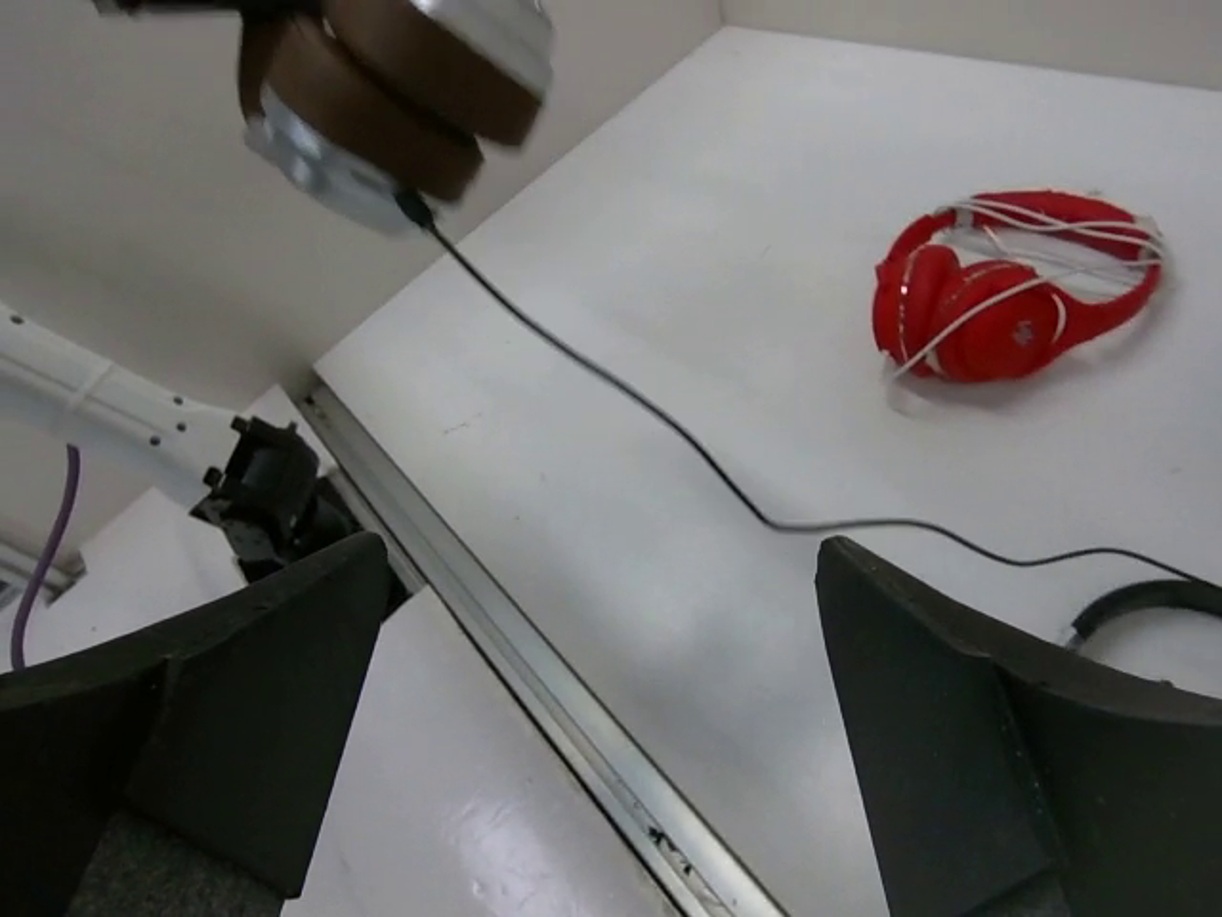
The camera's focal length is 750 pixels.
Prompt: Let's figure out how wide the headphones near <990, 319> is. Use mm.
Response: roughly 177 millimeters

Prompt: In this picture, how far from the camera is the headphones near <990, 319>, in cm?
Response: roughly 47.5 centimeters

